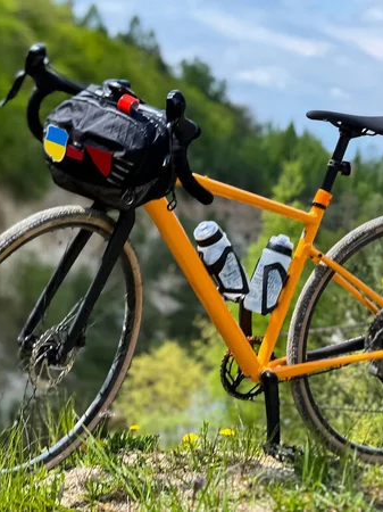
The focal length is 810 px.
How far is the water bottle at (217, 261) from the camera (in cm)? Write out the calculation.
Opposite edges: (201, 222), (241, 300)
Actual size ≈ 26.2 cm
Size in pixels = √((241 - 201)² + (300 - 222)²) = 88 px
Depth = focal length × actual size / size in pixels = 810 × 26.2 / 88 = 241.2 cm
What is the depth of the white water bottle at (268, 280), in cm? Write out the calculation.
Opposite edges: (285, 234), (255, 313)
Actual size ≈ 25.5 cm
Size in pixels = √((285 - 255)² + (313 - 234)²) = 85 px
Depth = focal length × actual size / size in pixels = 810 × 25.5 / 85 = 243.0 cm
